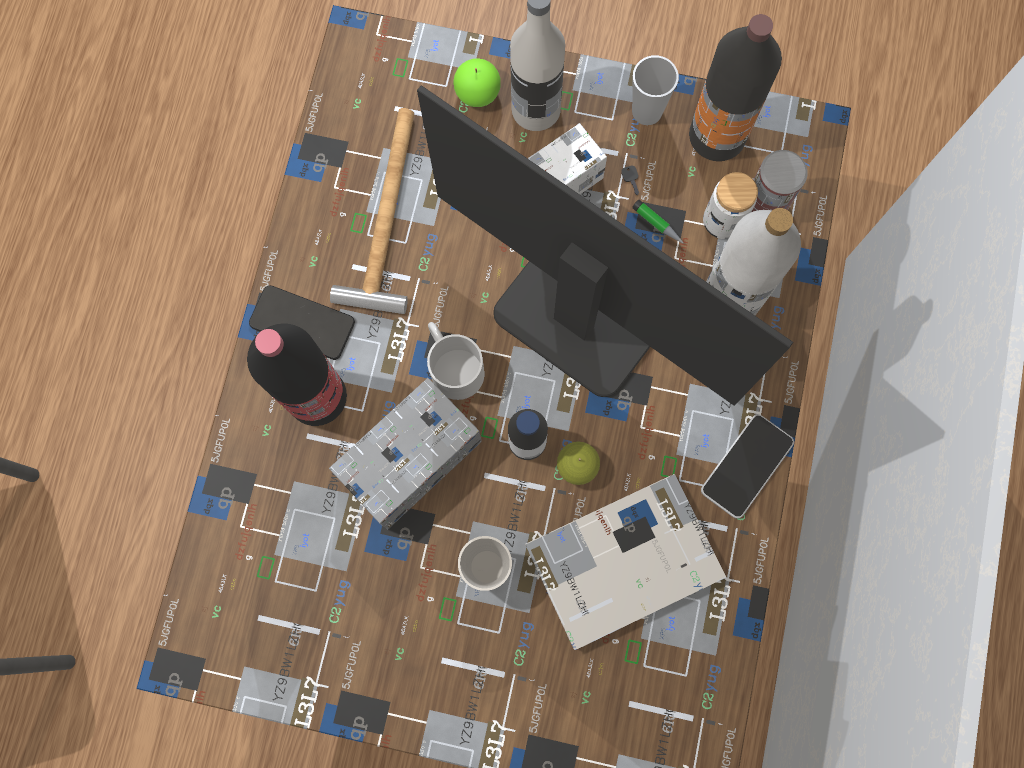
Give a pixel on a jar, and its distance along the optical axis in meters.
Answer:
[729,204], 1.518 meters

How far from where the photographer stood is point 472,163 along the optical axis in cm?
133.5

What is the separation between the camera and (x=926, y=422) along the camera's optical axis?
60.85 inches

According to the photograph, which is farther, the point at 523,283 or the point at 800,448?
the point at 800,448

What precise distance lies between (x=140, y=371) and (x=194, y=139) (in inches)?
20.51

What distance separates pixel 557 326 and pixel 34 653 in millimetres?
1280

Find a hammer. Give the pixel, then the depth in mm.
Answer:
(382, 231), 1613 mm

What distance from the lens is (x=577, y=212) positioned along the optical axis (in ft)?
4.079

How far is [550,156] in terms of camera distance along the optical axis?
1579 millimetres

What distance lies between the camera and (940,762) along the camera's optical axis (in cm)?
124.3

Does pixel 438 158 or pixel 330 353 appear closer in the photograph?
pixel 438 158

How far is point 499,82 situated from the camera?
1646 mm

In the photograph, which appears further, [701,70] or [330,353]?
[701,70]

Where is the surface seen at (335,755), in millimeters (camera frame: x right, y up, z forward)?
(-336, -707, 2074)

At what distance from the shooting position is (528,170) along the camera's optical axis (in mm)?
1231

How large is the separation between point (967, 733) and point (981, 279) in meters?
0.590

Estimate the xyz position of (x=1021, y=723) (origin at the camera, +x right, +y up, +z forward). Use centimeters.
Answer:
(97.0, -64.6, 207.5)

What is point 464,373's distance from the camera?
1.586 m

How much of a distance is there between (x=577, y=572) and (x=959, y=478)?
0.511 metres
